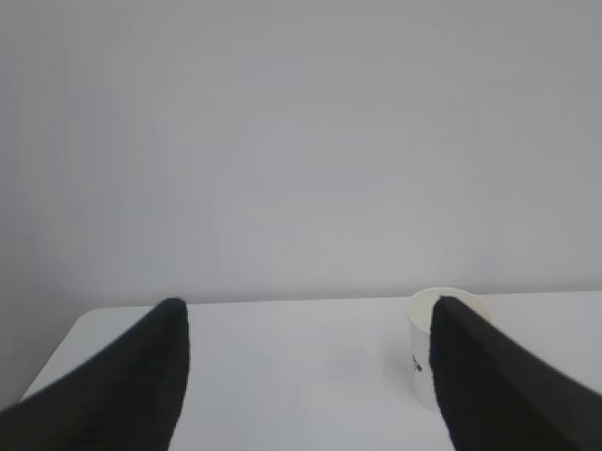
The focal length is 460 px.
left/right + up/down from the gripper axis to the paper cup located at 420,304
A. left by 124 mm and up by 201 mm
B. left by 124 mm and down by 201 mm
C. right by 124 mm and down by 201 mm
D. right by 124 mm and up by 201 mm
C. right by 124 mm and down by 201 mm
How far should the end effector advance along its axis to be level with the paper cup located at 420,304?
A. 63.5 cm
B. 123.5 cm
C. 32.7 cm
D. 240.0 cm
C. 32.7 cm
